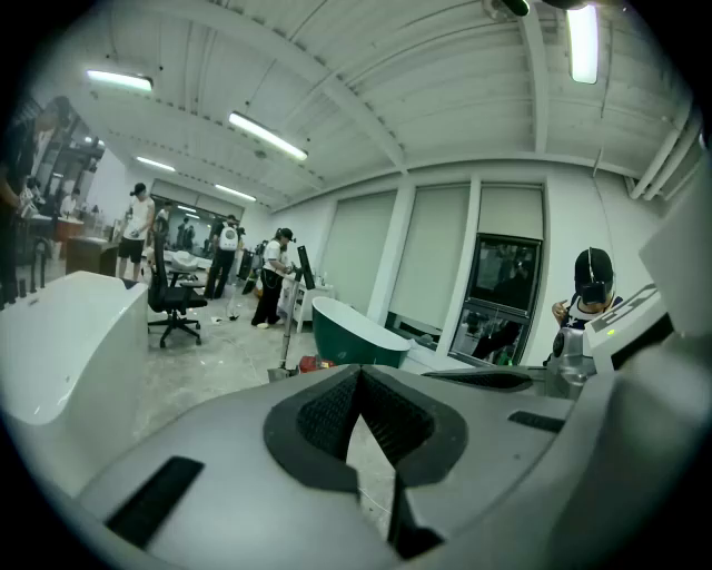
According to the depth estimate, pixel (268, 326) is 2.31 m from the camera.
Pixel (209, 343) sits 1.35 m from the camera.
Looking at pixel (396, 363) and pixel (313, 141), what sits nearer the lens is pixel (396, 363).
